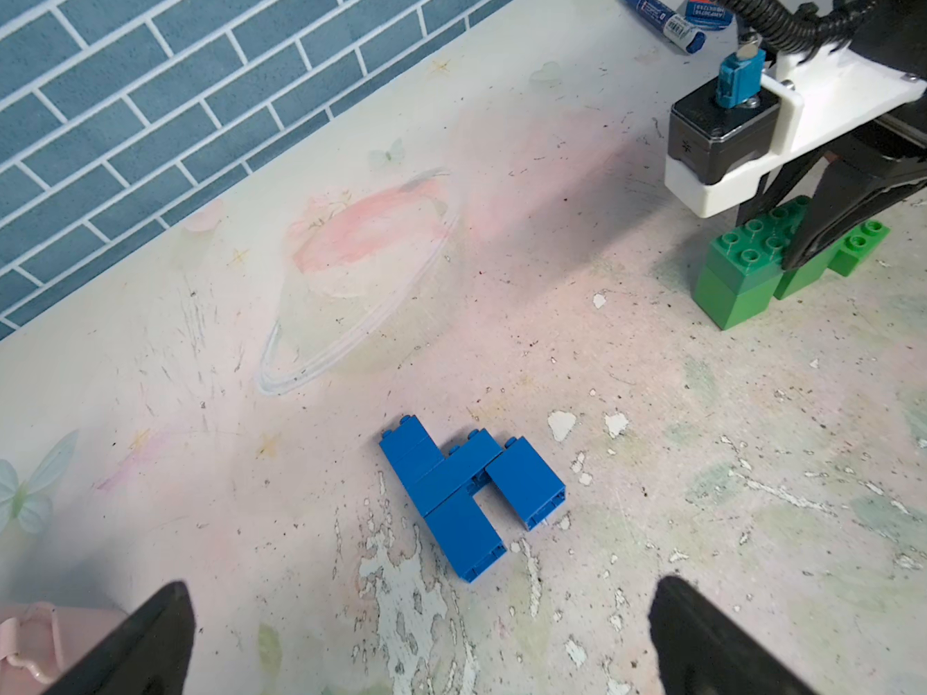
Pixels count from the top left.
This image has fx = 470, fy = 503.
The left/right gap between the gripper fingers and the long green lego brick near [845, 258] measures 11 inches to the right.
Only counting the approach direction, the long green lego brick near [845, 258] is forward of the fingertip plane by 9 inches.
